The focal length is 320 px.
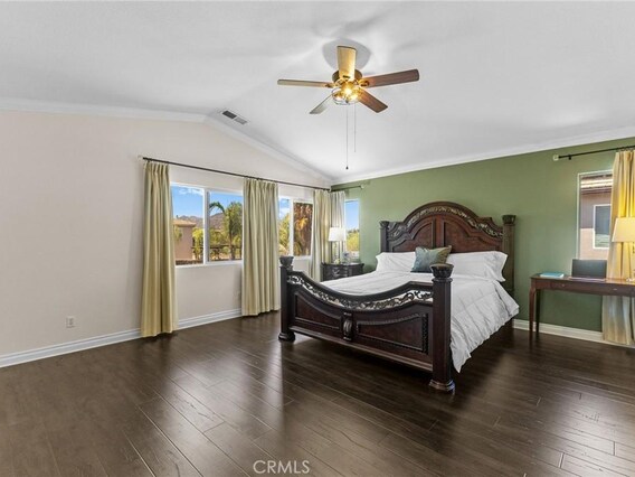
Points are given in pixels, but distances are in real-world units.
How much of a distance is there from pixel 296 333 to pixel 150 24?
3.21 m

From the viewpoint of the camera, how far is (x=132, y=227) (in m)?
4.10

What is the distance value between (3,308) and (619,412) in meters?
5.48

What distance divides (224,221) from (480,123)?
3861 millimetres

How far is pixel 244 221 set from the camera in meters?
5.11

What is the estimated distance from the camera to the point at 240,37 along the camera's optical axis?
2.73 meters

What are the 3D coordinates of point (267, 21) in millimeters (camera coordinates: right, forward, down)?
(-395, 2550, -1724)

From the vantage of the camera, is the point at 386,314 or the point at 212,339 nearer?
the point at 386,314

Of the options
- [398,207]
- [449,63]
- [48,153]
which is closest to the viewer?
[449,63]

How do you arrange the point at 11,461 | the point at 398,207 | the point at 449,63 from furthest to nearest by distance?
the point at 398,207
the point at 449,63
the point at 11,461

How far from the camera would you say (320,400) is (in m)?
2.48

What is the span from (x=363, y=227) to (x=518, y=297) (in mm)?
2788

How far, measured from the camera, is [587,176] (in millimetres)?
3919

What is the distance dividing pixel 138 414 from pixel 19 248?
7.92 feet

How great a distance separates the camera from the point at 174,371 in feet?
10.0

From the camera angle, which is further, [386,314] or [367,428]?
[386,314]

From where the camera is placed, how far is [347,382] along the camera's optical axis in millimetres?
2768

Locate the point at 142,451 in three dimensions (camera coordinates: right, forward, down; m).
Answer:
(-1.04, 1.92, 1.27)

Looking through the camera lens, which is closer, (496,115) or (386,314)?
(386,314)

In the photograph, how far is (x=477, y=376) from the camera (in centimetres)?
284

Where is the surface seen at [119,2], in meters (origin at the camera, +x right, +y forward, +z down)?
(-1.37, 2.22, -1.62)

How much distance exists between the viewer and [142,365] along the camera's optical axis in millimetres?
3207

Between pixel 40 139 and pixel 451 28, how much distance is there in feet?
13.8
